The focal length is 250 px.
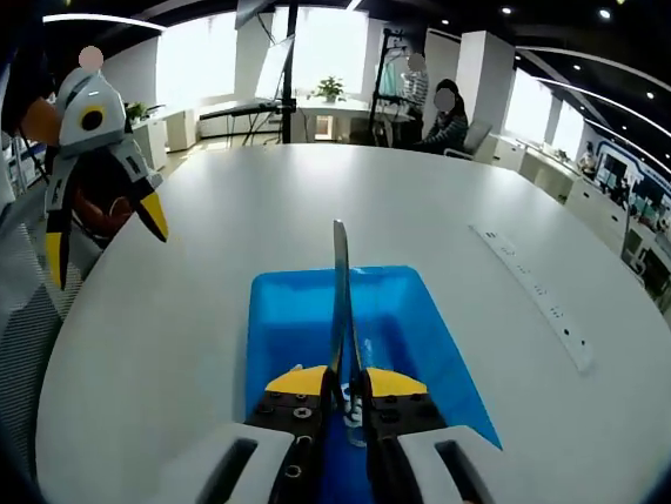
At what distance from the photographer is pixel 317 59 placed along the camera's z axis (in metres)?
3.090

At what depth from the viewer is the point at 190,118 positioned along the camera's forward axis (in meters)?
3.196

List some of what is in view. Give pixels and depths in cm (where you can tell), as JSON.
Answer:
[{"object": "container", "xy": [300, 310], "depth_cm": 18.7}, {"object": "tweezers", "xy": [340, 281]}]

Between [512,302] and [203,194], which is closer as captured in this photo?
[512,302]

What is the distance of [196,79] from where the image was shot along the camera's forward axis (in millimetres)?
3018

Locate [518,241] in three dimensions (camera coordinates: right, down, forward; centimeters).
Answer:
(31.1, -2.0, 33.9)

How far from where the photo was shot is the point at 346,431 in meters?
0.128

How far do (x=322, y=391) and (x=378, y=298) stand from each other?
0.400ft

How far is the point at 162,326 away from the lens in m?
0.177

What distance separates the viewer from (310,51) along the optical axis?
118.09 inches

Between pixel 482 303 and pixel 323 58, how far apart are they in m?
4.286

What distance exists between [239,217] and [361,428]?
294mm

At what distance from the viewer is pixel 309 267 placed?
256mm

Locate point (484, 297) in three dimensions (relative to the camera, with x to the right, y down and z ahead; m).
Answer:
(0.163, 0.050, 0.234)

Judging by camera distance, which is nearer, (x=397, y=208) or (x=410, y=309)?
(x=410, y=309)

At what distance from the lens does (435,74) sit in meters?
3.206

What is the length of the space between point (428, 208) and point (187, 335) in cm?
38.1

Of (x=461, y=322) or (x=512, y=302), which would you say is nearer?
(x=461, y=322)
